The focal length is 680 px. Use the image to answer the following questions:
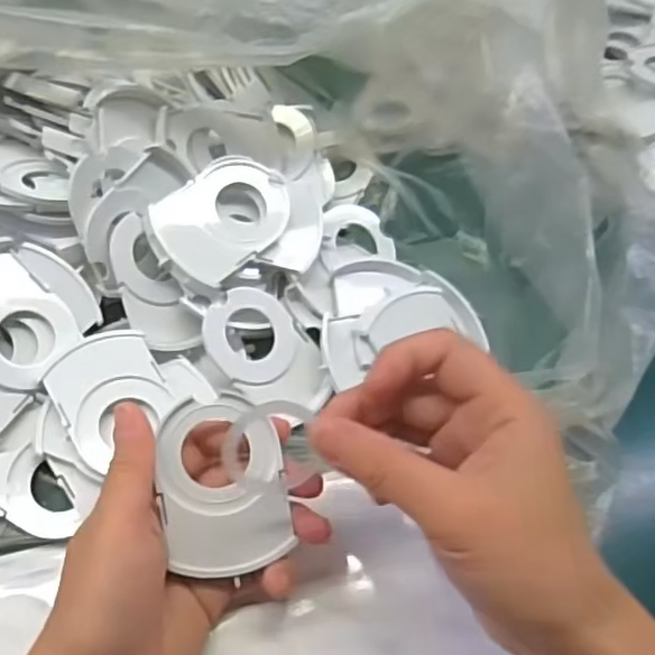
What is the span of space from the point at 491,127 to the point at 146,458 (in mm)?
284

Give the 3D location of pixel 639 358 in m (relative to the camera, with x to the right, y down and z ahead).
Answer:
(0.150, 0.016, 0.367)

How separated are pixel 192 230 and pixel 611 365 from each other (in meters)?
0.229

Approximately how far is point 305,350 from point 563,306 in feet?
0.498

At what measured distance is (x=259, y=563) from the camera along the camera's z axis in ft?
0.928

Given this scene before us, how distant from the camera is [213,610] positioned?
28.5cm

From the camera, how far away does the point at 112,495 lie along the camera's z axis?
9.88 inches

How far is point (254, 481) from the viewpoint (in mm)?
286

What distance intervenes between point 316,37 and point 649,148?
24.3 centimetres

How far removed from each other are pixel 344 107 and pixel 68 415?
0.320 m

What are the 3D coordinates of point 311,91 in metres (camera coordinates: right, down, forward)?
(-0.016, -0.170, 0.499)

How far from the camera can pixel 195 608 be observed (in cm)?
28.1

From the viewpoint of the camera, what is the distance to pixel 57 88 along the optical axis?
37.7 cm

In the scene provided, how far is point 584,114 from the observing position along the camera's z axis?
49.2 cm

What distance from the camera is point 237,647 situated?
0.938 ft

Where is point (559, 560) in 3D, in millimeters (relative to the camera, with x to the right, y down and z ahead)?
(73, 77, 236)

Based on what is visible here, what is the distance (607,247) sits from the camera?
403 millimetres
